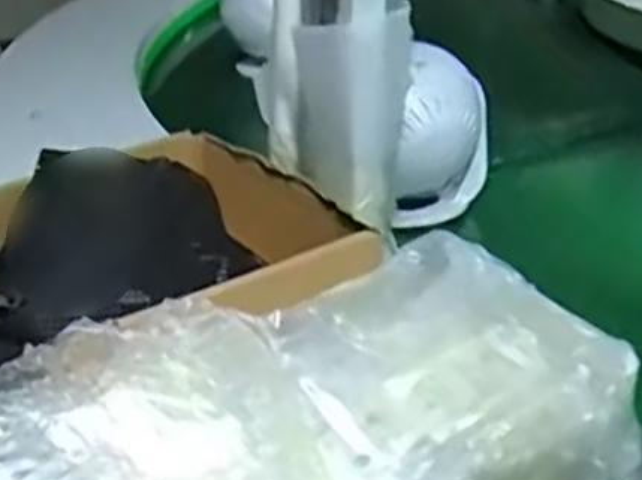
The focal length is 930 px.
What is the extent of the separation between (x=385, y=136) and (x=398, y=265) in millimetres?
122

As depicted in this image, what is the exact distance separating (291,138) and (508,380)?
0.873ft

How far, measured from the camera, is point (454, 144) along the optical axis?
72.7 cm

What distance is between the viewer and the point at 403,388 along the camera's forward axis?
44.3 centimetres

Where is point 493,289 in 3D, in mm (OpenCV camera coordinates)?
(83, 26, 485)

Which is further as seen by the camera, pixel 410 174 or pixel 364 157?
pixel 410 174

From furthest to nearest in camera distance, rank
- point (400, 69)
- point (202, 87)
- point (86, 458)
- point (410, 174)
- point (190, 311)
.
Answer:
point (202, 87)
point (410, 174)
point (400, 69)
point (190, 311)
point (86, 458)

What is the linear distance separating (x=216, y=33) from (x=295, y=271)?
3.247 feet

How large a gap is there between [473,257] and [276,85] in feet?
0.656

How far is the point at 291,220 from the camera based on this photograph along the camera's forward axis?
77.4 centimetres

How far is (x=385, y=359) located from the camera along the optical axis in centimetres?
46.0

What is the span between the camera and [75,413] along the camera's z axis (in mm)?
398

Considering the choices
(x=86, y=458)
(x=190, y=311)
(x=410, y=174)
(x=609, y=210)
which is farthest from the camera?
(x=609, y=210)

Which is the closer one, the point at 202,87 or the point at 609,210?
the point at 609,210

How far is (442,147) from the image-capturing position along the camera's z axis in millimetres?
724

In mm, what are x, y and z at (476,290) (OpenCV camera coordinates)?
(75, 26, 483)

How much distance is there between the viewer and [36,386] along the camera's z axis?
408mm

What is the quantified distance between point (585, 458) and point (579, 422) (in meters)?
0.023

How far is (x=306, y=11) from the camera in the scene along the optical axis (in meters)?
0.604

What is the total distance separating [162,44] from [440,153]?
2.009ft

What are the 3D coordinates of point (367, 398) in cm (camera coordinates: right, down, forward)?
(2.1, 7.5, 44.3)

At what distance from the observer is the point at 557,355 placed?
1.425 ft

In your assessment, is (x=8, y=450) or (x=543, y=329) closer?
(x=8, y=450)
